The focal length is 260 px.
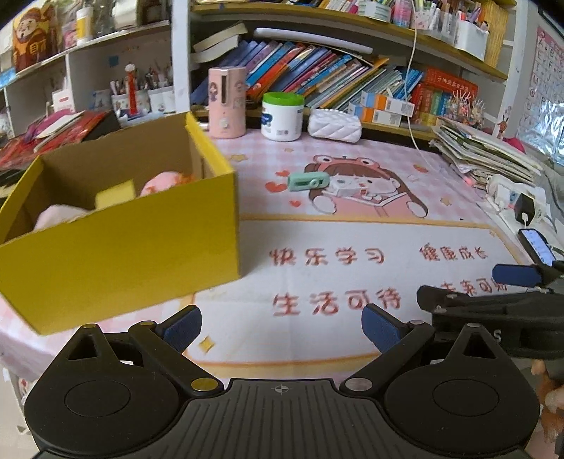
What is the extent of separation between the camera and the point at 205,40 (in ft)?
1.621

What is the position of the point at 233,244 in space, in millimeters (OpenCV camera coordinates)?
(-43, 1, 227)

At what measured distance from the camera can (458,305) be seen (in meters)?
0.131

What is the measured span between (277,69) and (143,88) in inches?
17.59

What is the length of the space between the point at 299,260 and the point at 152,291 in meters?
0.157

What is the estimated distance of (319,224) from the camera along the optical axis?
0.339 meters

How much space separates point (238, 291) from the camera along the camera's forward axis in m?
0.252

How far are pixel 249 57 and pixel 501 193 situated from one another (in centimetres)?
69.7

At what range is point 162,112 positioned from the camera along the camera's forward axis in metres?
0.697

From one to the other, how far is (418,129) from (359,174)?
1.278 ft

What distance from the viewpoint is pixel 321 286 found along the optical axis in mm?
264

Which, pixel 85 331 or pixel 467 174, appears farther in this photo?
pixel 467 174

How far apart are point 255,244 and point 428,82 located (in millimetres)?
742

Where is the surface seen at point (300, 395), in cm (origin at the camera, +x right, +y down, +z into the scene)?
(0.4, 3.7, 5.6)

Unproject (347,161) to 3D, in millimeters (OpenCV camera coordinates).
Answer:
(130, -166, 500)

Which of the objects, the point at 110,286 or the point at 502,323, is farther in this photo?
the point at 110,286

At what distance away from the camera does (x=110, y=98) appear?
2.190 ft

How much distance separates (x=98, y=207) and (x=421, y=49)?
87.2cm

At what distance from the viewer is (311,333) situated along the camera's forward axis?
0.224 m

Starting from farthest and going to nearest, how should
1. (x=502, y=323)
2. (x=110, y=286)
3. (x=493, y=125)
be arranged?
1. (x=493, y=125)
2. (x=110, y=286)
3. (x=502, y=323)

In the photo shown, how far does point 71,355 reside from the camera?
6.2 centimetres

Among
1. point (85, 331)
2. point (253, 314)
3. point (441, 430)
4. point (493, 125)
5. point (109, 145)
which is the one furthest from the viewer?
point (493, 125)

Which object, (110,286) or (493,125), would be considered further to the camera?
(493,125)
